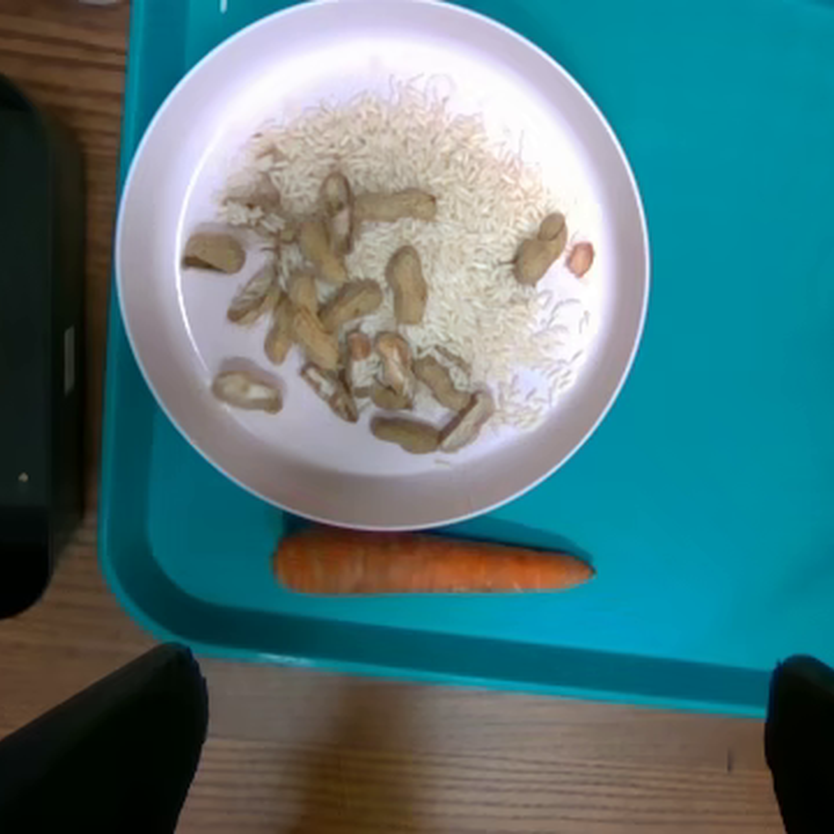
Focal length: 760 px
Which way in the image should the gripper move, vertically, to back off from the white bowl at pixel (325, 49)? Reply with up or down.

down

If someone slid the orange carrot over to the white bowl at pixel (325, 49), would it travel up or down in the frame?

up

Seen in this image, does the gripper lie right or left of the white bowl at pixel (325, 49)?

right

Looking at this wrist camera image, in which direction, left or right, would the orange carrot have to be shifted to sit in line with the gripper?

right

